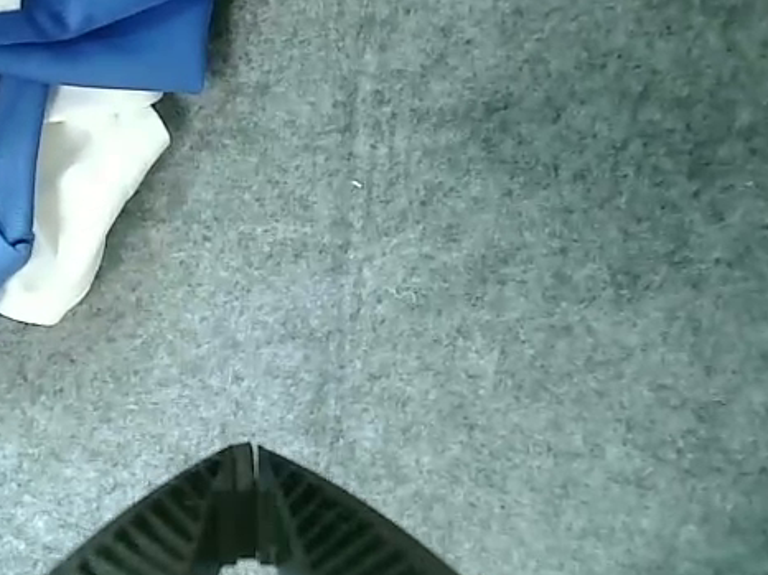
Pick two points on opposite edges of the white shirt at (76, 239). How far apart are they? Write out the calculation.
Physical span: about 7.6 cm
Opposite edges: (53, 325), (118, 90)
Span in pixels = sqrt((118 - 53)^2 + (325 - 90)^2) = 244 px
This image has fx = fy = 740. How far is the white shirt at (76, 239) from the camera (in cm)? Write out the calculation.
Depth = focal length * physical span / span in pixels = 740 * 7.6 / 244 = 23.0 cm
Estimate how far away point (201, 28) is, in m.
0.216
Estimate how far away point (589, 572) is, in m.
0.238
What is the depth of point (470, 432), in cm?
24.1
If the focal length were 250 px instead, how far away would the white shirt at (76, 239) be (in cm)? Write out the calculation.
Depth = focal length * physical span / span in pixels = 250 * 7.6 / 244 = 7.8 cm
